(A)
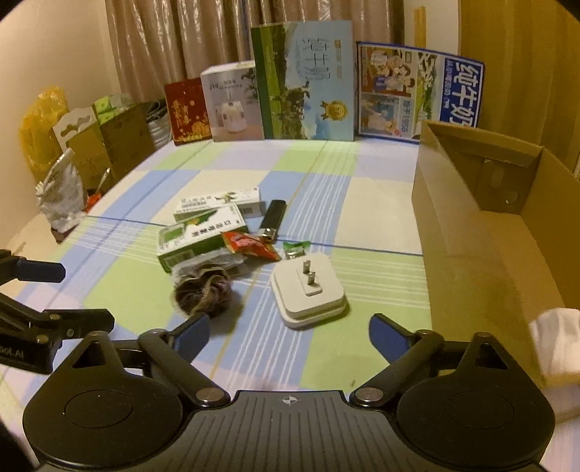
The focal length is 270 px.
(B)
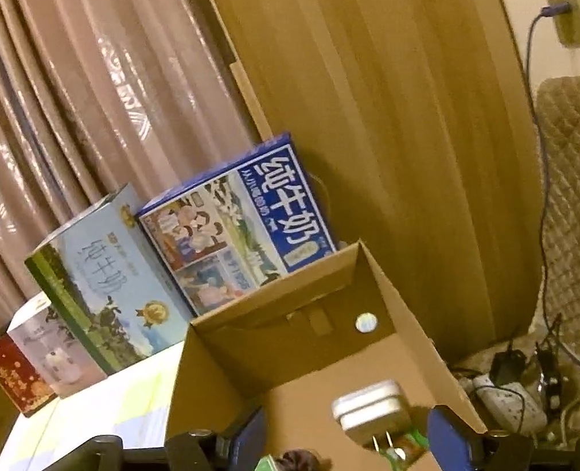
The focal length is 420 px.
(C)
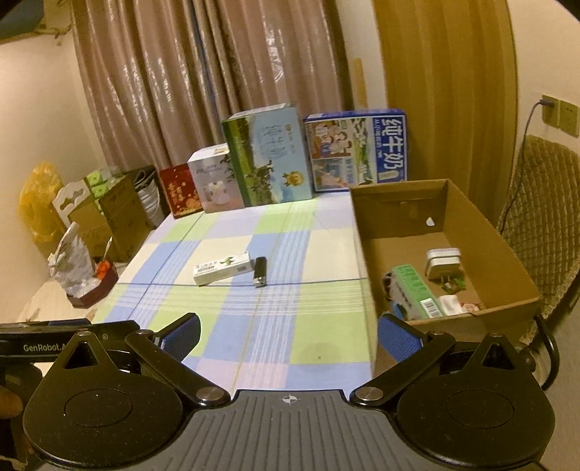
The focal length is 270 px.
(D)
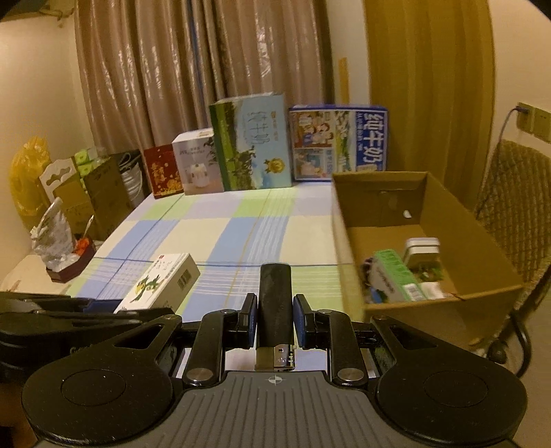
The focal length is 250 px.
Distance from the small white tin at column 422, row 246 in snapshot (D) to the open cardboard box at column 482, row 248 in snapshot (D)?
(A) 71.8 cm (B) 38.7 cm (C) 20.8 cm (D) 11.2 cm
(D) 11.2 cm
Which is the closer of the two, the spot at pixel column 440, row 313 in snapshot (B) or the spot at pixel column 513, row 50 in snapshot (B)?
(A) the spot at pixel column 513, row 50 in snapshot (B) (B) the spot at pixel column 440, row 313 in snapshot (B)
(A) the spot at pixel column 513, row 50 in snapshot (B)
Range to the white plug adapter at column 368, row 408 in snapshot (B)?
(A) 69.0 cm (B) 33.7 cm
(B) 33.7 cm
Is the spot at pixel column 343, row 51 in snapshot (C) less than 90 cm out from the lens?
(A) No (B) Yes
(A) No
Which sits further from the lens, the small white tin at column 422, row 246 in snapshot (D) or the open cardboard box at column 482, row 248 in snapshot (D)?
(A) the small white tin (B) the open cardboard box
(A) the small white tin
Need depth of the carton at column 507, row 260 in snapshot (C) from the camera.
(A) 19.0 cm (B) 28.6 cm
(B) 28.6 cm
